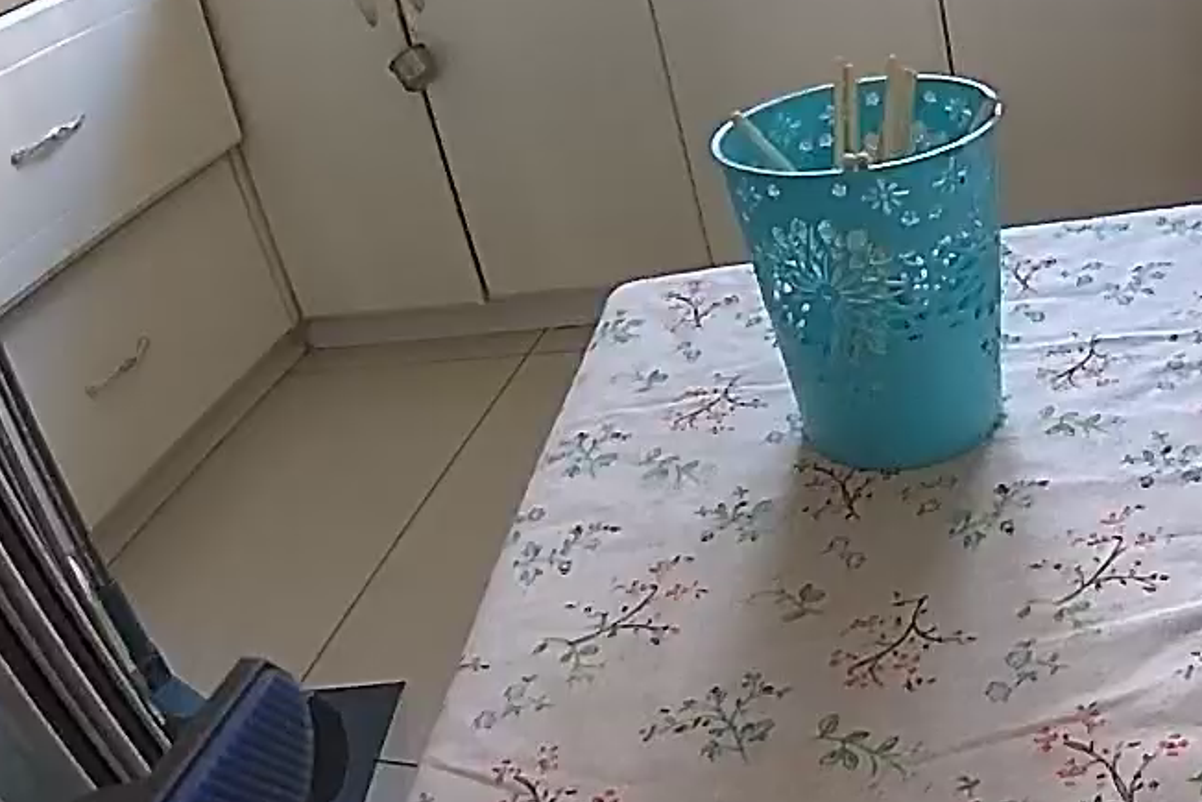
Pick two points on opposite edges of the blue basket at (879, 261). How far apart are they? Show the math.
Actual span ≈ 10.8 cm
Edge pixels: (761, 287), (1000, 266)
Apparent span = sqrt((1000 - 761)^2 + (287 - 266)^2) = 240 px
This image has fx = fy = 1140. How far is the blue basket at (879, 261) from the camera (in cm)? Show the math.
Distance = focal length * actual span / apparent span = 1140 * 10.8 / 240 = 51.3 cm
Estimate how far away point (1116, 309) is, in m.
0.63
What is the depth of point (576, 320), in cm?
170.2
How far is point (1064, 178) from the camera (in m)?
1.44
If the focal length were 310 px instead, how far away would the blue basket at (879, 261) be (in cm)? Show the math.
Distance = focal length * actual span / apparent span = 310 * 10.8 / 240 = 13.9 cm
